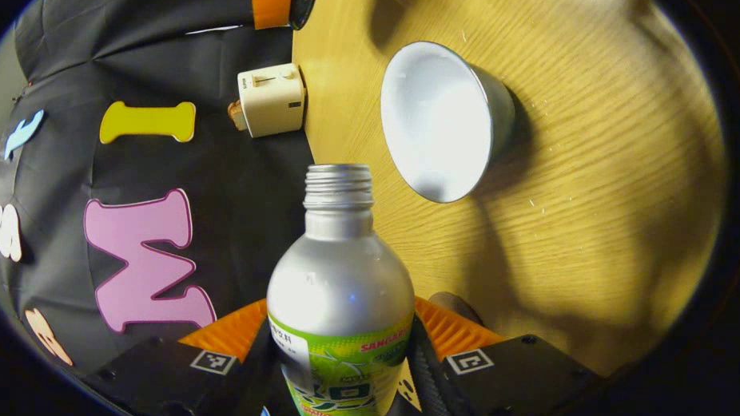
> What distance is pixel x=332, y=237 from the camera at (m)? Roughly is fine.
0.09 metres
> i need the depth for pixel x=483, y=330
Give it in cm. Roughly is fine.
9 centimetres
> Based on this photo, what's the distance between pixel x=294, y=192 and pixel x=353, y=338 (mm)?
488 millimetres
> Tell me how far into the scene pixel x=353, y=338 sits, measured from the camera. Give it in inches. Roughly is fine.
3 inches
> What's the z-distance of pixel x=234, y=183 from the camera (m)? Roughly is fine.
0.49 metres
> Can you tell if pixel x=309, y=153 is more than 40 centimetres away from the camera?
Yes
